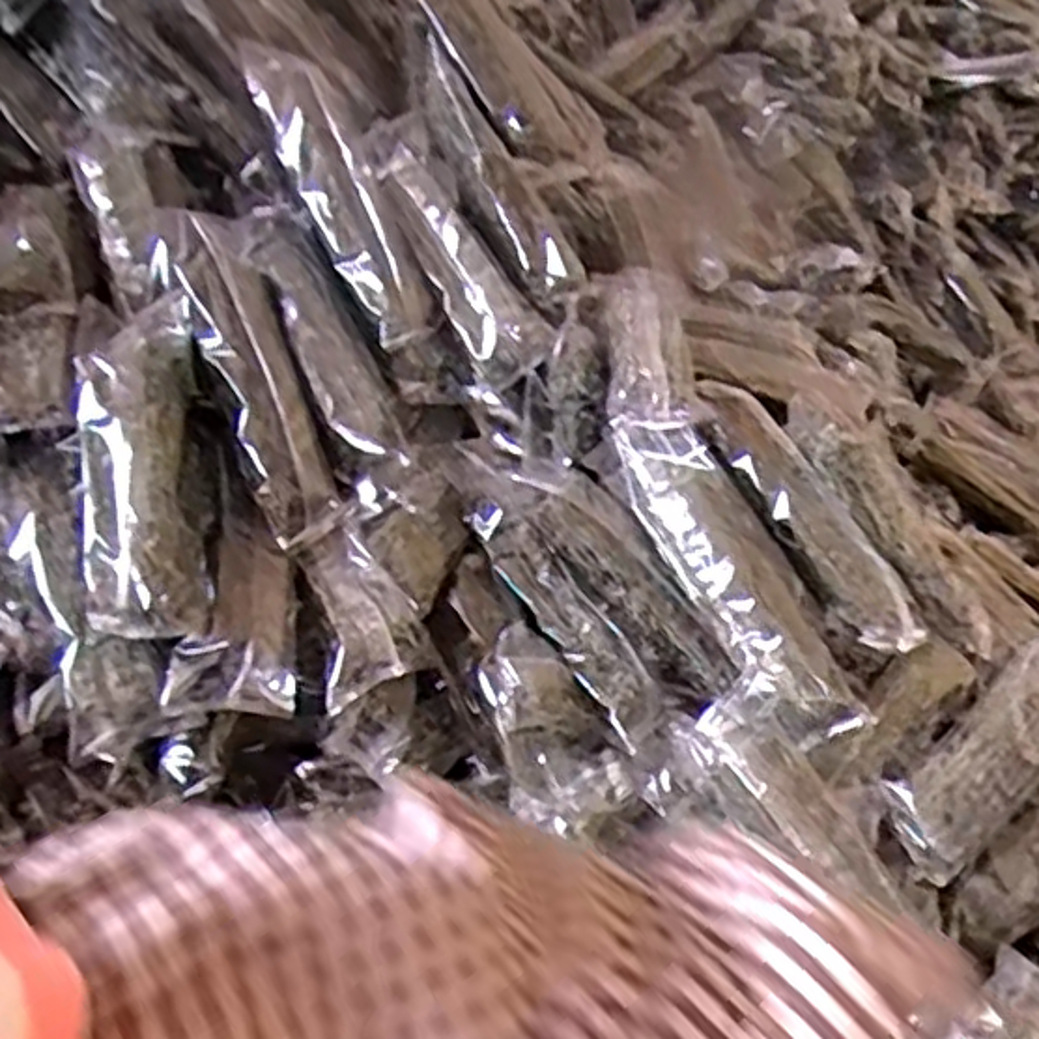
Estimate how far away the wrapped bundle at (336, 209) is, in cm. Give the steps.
Opposite edges: (278, 48), (407, 344)
Physical size ≈ 28.5 cm
Size in the image = sqrt((407 - 278)^2 + (344 - 48)^2) = 323 px
Focal length ≈ 1050 px
Depth = focal length * physical size / size in the image = 1050 * 28.5 / 323 = 92.6 cm
